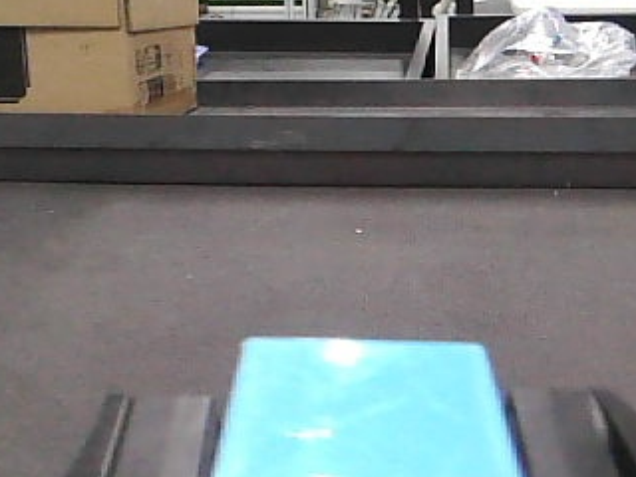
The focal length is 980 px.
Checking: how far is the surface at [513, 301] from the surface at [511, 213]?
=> About 170mm
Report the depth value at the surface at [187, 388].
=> About 670mm
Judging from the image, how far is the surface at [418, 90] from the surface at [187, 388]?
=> About 681mm
